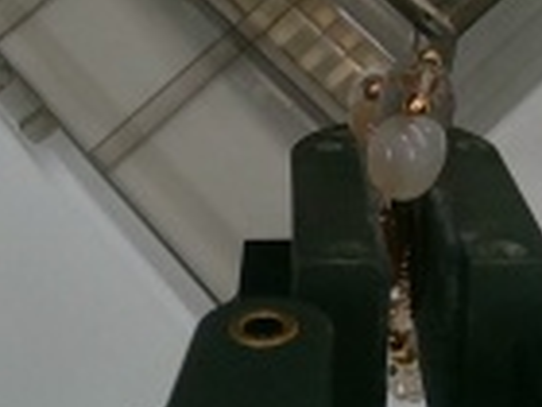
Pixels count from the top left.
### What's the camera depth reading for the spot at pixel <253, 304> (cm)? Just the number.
7.8

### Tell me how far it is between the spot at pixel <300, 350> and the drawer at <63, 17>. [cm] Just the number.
26.8

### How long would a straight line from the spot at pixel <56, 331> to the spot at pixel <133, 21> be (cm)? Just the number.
11.4

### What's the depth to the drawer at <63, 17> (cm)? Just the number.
31.4

